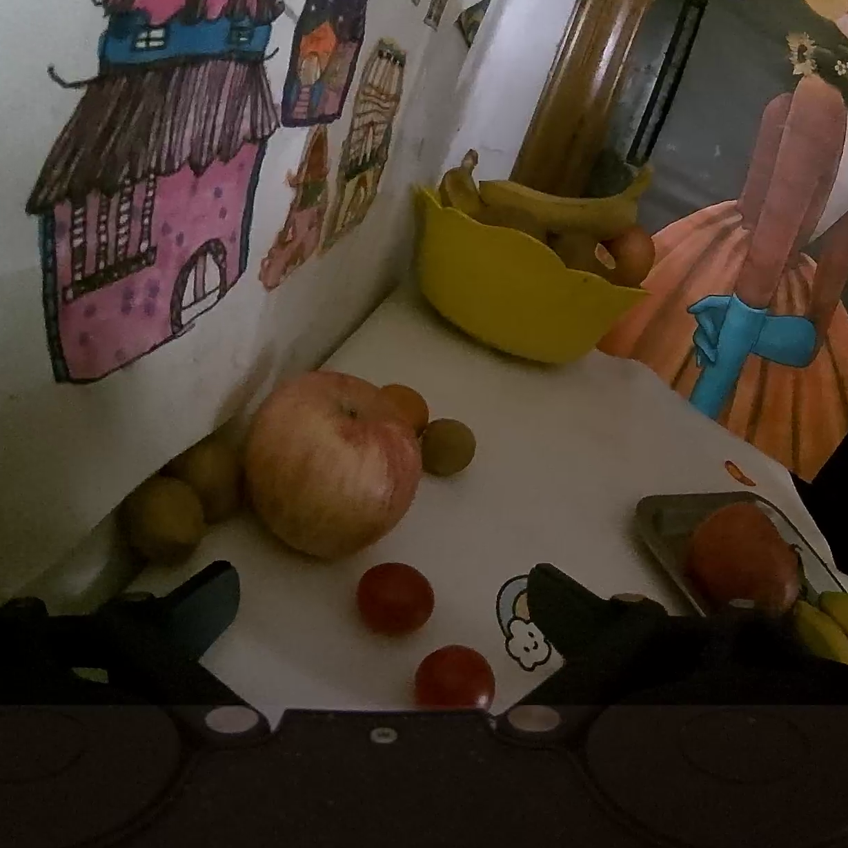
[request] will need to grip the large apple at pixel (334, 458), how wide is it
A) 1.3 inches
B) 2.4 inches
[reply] B
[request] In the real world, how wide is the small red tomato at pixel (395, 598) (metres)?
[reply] 0.026 metres
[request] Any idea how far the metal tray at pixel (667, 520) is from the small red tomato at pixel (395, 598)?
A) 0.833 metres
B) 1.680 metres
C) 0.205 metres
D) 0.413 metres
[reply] C
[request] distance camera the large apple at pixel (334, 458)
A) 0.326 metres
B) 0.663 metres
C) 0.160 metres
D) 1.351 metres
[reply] C
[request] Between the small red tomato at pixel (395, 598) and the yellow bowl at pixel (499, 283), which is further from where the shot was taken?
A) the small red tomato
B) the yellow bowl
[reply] B
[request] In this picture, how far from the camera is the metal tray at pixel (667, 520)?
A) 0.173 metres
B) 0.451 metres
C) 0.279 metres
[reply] C
